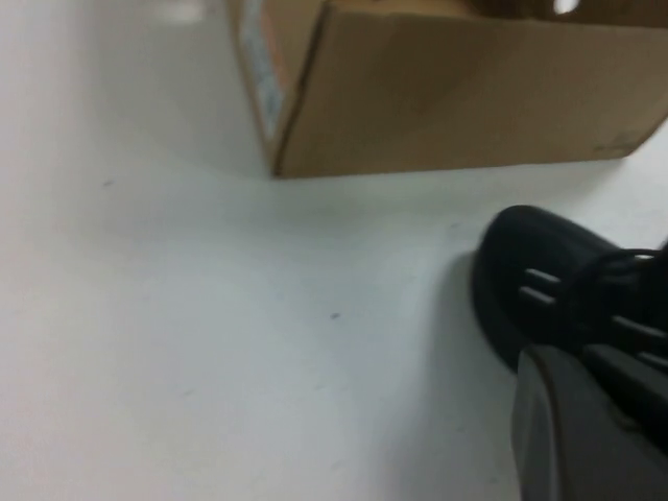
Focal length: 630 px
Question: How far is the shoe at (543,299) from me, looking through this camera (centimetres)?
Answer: about 35.0 cm

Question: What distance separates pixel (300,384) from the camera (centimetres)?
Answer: about 33.8 cm

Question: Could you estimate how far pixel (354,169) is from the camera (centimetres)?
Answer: about 43.2 cm

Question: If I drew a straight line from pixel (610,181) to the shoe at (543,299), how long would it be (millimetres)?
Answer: about 200 mm

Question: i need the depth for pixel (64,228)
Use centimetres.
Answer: about 35.7 cm

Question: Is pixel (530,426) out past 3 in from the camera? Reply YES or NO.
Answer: YES

